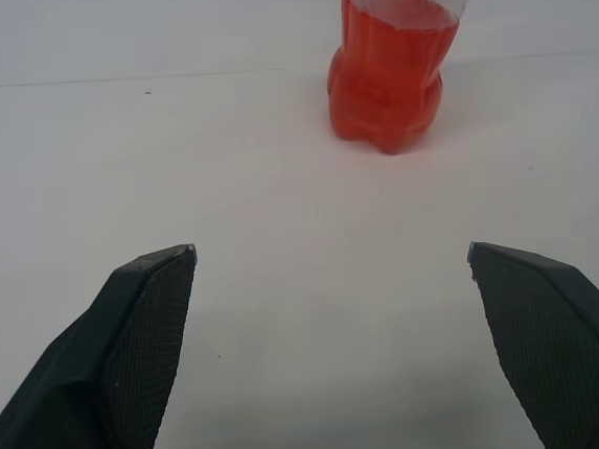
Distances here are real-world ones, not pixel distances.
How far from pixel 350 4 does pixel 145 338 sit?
0.169 m

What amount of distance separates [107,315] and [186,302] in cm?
3.1

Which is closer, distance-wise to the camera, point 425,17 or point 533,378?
point 533,378

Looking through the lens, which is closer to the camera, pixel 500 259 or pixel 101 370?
pixel 101 370

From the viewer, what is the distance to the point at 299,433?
0.367 feet

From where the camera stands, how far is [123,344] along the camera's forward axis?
6.4 centimetres

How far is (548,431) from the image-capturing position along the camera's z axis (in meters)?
0.072

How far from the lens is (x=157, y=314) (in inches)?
3.05

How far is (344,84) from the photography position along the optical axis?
8.06 inches

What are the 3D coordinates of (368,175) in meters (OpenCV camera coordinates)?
(0.035, -0.025, 0.211)

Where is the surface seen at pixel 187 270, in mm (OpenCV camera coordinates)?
(-27, 11, 98)

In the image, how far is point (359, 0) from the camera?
0.576ft

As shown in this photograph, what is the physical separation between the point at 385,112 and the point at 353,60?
2.9 centimetres

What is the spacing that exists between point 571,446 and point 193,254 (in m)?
0.085

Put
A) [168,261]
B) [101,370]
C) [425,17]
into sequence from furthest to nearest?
[425,17] > [168,261] > [101,370]

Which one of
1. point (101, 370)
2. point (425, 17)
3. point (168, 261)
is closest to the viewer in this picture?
point (101, 370)

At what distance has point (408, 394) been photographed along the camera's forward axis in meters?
0.110

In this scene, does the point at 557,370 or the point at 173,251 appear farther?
the point at 173,251

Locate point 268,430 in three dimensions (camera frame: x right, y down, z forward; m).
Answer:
(-0.008, 0.054, 0.108)

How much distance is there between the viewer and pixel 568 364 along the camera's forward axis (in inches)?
2.68

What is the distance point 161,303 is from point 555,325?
0.235 ft

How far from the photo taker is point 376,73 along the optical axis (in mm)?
189

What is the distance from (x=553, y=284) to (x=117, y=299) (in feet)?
0.249
